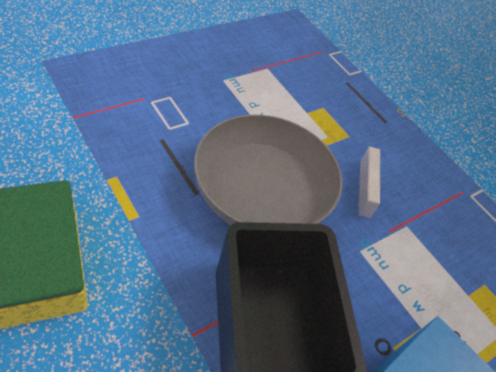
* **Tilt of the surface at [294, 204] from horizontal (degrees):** 0
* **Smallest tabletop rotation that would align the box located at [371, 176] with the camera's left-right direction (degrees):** 80
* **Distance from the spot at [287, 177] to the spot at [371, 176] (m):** 0.060
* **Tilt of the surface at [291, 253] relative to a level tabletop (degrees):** 90
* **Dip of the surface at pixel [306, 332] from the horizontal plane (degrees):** 0
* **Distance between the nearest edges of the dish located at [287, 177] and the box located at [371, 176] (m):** 0.020
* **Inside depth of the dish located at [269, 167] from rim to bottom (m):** 0.021
